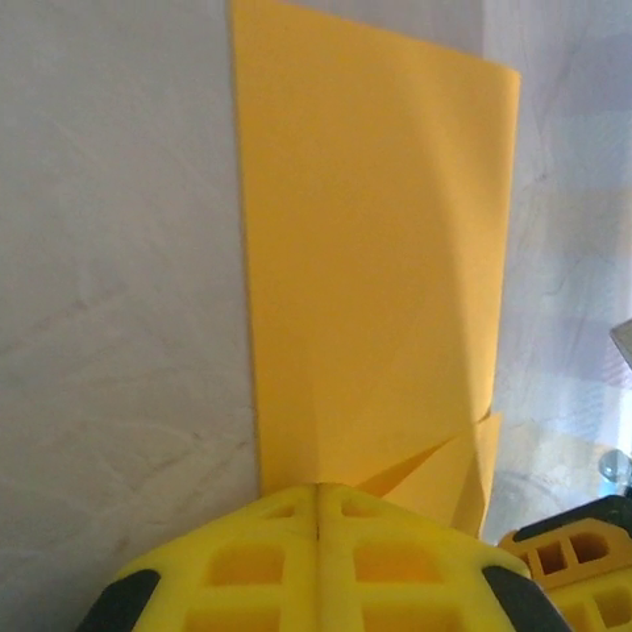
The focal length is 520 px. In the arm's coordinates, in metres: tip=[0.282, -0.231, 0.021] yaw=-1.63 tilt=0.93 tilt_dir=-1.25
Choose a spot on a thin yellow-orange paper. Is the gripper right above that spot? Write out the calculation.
Thin yellow-orange paper: at (377, 134)
Going straight down, the gripper lands at: (295, 504)
Error right in the image ~ 0.022 m
Error up in the image ~ 0.068 m
Image right, in the arm's axes = (cos(yaw), sin(yaw)) = (cos(-1.63), sin(-1.63)) = (-0.059, -0.998)
Image up, in the arm's axes = (-sin(yaw), cos(yaw)) = (0.998, -0.059)
Move = error right * image right + error up * image up = 0.022 * (-0.059, -0.998) + 0.068 * (0.998, -0.059) = (0.067, -0.026) m
Goal = tip + move = (0.282, -0.231) + (0.067, -0.026) = (0.349, -0.257) m
Distance to move = sqrt(0.067**2 + (-0.026)**2) = 0.072 m
Lined up (within 0.02 m)? 0.072 >= 0.02, so no
